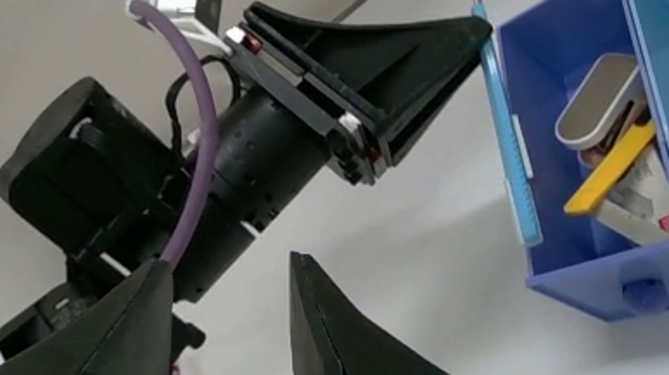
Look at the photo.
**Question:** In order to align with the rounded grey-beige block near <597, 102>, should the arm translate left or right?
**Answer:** Should be right.

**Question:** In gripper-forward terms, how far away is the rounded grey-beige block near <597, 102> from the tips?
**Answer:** 18.8 centimeters.

